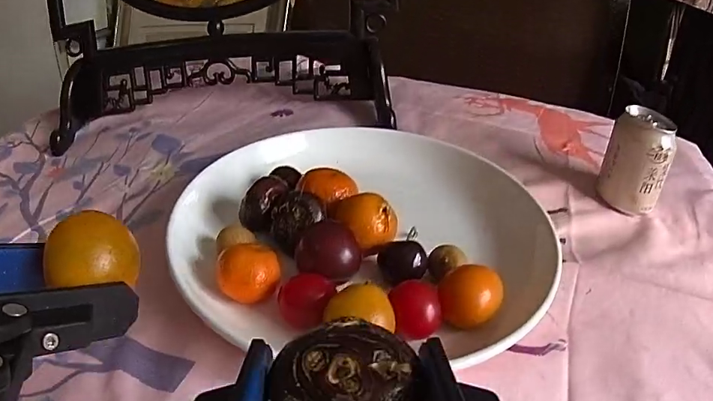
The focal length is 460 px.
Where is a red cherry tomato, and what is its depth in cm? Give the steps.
Pixel: (303, 295)
Endpoints: (290, 325), (316, 273)
Span in pixels = √((316 - 290)² + (325 - 273)²) = 58 px
Physical span ≈ 3.1 cm
Depth = focal length · physical span / span in pixels = 460 · 3.1 / 58 = 24.6 cm
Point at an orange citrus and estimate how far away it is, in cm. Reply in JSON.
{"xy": [91, 248], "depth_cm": 13.4}
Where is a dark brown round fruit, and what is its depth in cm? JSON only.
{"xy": [345, 387], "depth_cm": 10.3}
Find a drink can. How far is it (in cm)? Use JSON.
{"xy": [640, 150], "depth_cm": 34.0}
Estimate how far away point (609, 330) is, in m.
0.260
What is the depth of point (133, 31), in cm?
129.2
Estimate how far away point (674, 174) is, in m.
0.438
